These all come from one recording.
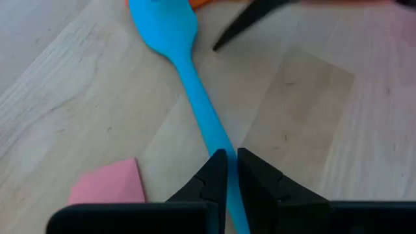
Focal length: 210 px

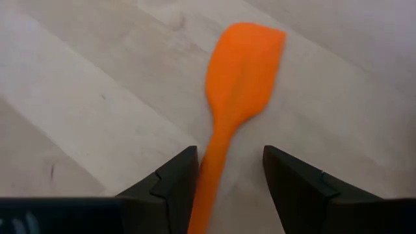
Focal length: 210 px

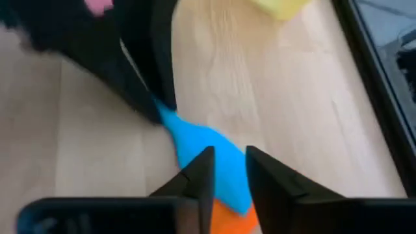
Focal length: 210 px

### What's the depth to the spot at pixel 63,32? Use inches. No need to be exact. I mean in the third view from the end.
5 inches.

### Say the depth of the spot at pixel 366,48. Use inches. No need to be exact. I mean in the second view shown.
5 inches.

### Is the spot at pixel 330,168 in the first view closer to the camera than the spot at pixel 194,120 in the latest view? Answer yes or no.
Yes.

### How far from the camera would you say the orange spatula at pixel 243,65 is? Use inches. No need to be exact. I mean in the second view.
5 inches.

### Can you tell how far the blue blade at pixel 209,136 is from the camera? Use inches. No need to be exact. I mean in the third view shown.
6 inches.

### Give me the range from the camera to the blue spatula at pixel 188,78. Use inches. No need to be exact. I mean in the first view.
5 inches.

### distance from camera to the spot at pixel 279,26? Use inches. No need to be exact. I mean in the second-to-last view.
5 inches.

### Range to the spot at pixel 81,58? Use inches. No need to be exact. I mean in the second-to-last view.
5 inches.

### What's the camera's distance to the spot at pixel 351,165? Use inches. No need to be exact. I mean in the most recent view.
8 inches.

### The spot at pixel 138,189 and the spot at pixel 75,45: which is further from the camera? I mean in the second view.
The spot at pixel 75,45.

